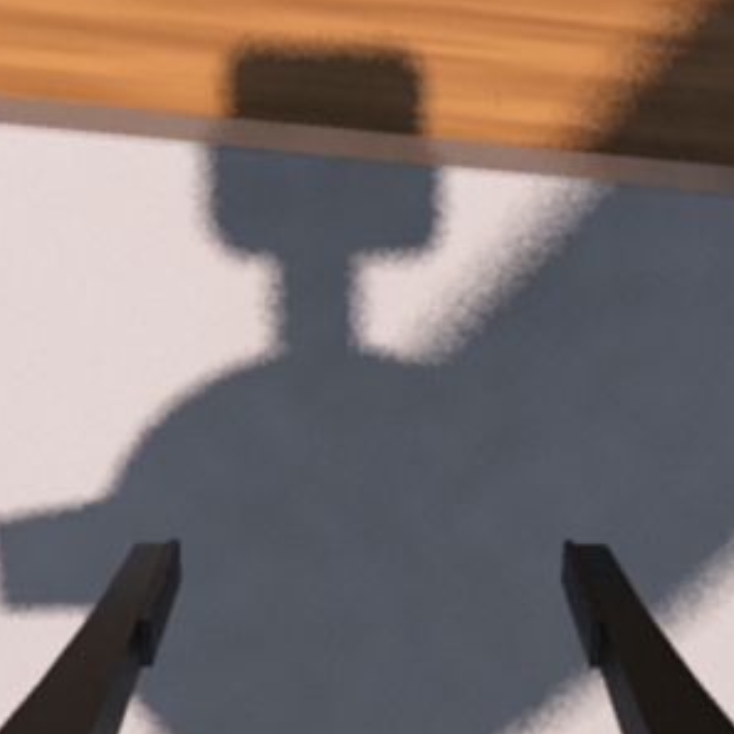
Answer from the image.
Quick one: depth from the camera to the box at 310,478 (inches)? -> 6.4
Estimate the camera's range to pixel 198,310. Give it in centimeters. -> 15.1
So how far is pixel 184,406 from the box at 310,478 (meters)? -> 0.025
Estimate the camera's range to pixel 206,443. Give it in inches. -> 6.3
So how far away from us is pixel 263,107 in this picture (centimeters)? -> 17.0
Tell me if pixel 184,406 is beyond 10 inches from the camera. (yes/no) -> No
